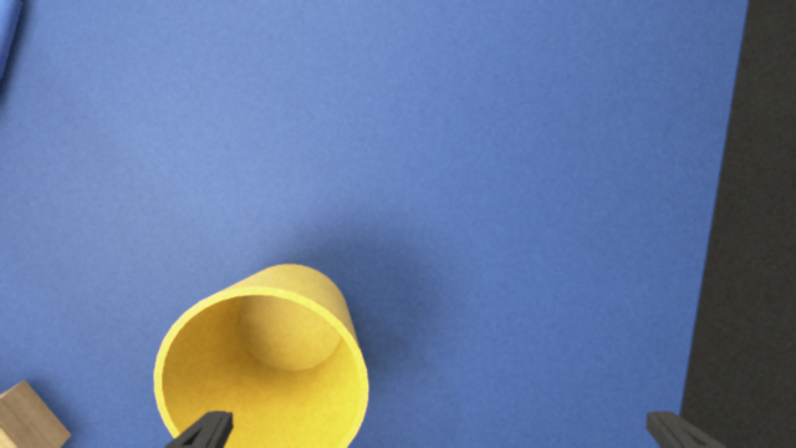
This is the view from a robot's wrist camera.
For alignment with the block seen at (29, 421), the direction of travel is left.
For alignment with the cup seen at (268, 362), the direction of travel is left.
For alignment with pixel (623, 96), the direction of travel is right.
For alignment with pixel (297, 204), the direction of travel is left.
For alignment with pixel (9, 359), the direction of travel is left.
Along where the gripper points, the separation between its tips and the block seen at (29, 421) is 6.6 inches.
